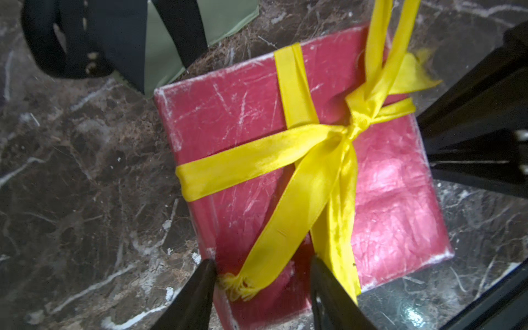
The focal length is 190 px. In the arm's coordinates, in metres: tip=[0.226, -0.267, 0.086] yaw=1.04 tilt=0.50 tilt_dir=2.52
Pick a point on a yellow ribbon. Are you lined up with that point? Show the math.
Yellow ribbon: pixel (316, 205)
Going straight down, the gripper lands at: (261, 269)
Offset right in the picture: about 0.025 m
Offset up in the picture: about 0.033 m
Picture right, in the arm's axes = (cos(yaw), sin(yaw)) = (cos(1.04), sin(1.04)) = (0.506, 0.862)
Picture up, in the arm's axes = (-sin(yaw), cos(yaw)) = (-0.862, 0.506)
Move = offset right * picture right + offset up * picture up = 0.025 * (0.506, 0.862) + 0.033 * (-0.862, 0.506) = (-0.016, 0.038) m
New position = tip + move = (0.226, -0.267) + (-0.016, 0.038) = (0.210, -0.229) m
Distance to move = sqrt((-0.016)^2 + 0.038^2) = 0.041 m
Lined up (within 0.02 m)? 0.041 >= 0.02, so no
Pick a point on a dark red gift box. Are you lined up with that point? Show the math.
Dark red gift box: pixel (220, 109)
Going straight down, the gripper lands at: (261, 269)
Offset right in the picture: about -0.021 m
Offset up in the picture: about 0.077 m
Picture right, in the arm's axes = (cos(yaw), sin(yaw)) = (cos(1.04), sin(1.04)) = (0.506, 0.862)
Picture up, in the arm's axes = (-sin(yaw), cos(yaw)) = (-0.862, 0.506)
Move = offset right * picture right + offset up * picture up = -0.021 * (0.506, 0.862) + 0.077 * (-0.862, 0.506) = (-0.077, 0.021) m
New position = tip + move = (0.226, -0.267) + (-0.077, 0.021) = (0.149, -0.246) m
Distance to move = sqrt((-0.077)^2 + 0.021^2) = 0.080 m
Lined up (within 0.02 m)? 0.080 >= 0.02, so no
